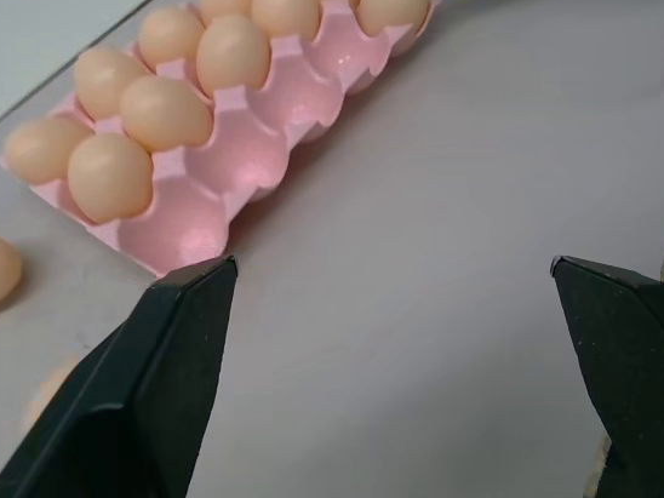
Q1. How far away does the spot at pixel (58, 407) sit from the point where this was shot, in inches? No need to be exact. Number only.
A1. 2

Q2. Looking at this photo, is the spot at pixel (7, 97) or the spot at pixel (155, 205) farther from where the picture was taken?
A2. spot at pixel (7, 97)

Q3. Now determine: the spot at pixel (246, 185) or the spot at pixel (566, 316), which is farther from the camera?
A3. spot at pixel (246, 185)

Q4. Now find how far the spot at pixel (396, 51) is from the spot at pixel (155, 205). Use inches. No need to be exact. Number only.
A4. 6

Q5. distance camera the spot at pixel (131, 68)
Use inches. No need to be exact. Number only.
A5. 10

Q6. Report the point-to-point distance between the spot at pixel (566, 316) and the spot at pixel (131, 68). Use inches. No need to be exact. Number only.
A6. 10

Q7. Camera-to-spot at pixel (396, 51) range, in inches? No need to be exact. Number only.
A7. 11

